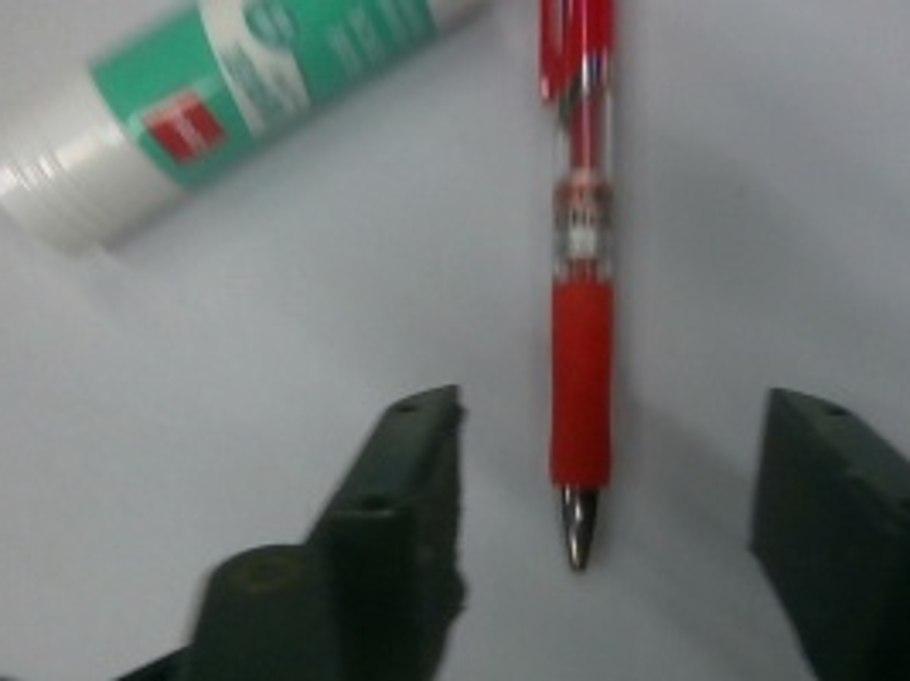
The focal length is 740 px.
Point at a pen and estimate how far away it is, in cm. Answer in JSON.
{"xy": [584, 137], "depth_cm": 14.2}
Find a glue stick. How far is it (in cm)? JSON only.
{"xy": [168, 110], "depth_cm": 12.6}
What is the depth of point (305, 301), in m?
0.148
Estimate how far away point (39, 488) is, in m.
0.149
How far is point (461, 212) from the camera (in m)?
0.147
